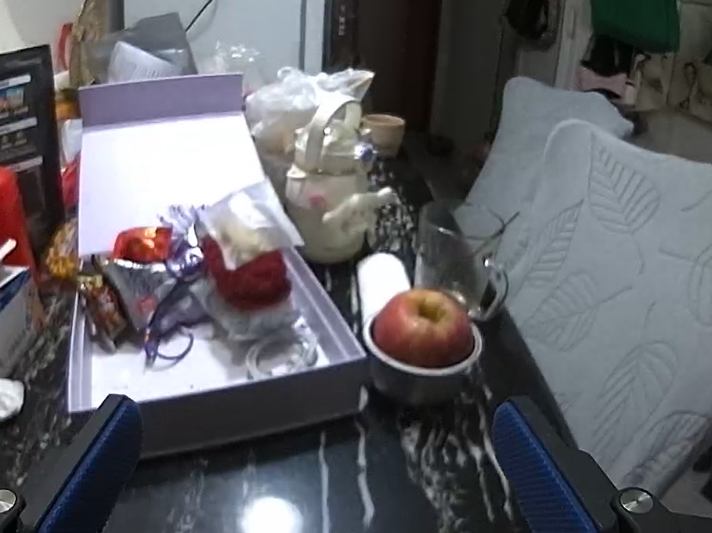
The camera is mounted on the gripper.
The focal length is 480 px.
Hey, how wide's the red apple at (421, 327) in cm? About 7.8 centimeters.
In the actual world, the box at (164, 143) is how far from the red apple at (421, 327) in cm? About 40.1 centimeters.
